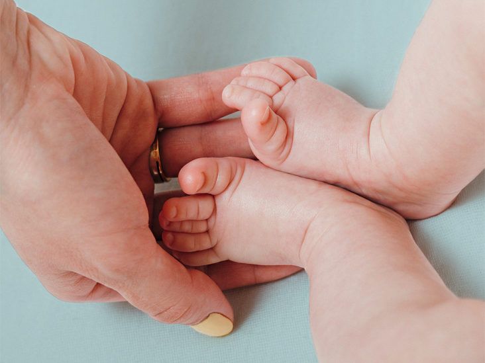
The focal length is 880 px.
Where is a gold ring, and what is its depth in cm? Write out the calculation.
Location: (156, 162)
Opposite edges: (156, 130), (159, 182)
Apparent span = √((159 − 156)² + (182 − 130)²) = 52 px
True span ≈ 1.9 cm
Distance = focal length × true span / apparent span = 880 × 1.9 / 52 = 32.2 cm
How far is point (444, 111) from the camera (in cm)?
25.6
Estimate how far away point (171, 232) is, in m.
0.30
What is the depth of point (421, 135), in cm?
26.5
